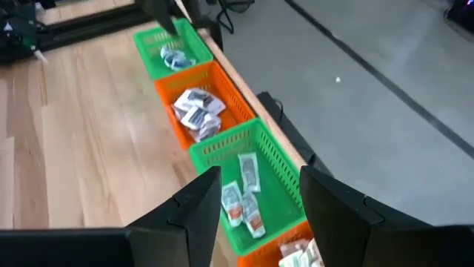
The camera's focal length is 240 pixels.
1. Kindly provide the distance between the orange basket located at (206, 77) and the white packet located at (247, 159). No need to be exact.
~173 mm
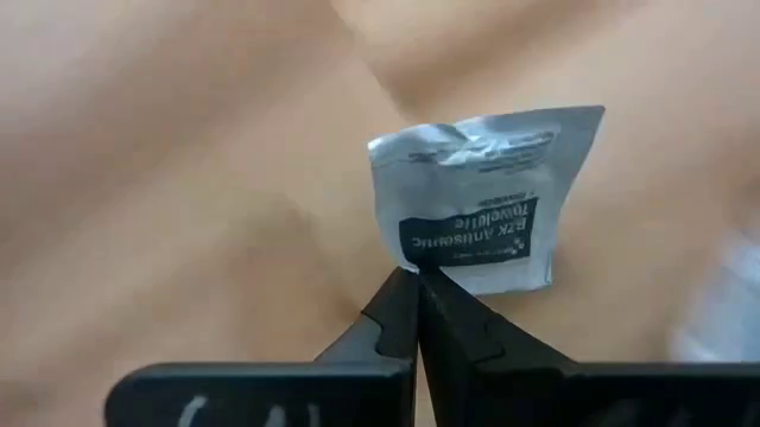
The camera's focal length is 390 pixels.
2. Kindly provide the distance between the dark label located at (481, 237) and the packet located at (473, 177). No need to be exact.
~18 mm
